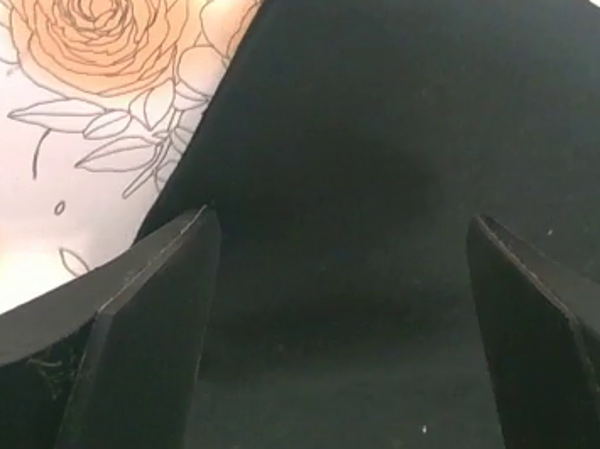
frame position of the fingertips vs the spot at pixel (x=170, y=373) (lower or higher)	higher
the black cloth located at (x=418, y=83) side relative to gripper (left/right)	right
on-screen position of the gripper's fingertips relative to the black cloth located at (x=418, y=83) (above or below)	below
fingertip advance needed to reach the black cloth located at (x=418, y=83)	30 mm
